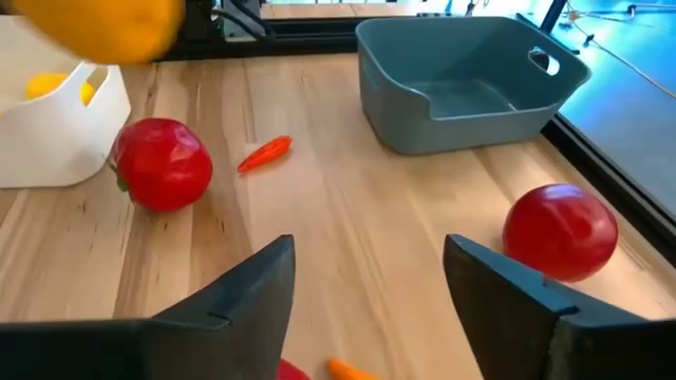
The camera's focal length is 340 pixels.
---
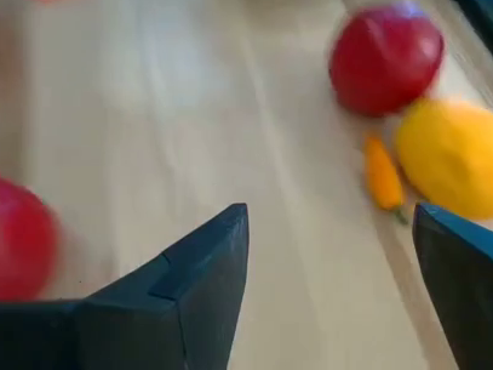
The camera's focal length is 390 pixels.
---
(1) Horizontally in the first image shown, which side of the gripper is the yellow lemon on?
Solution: left
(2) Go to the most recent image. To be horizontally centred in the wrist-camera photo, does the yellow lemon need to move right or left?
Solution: left
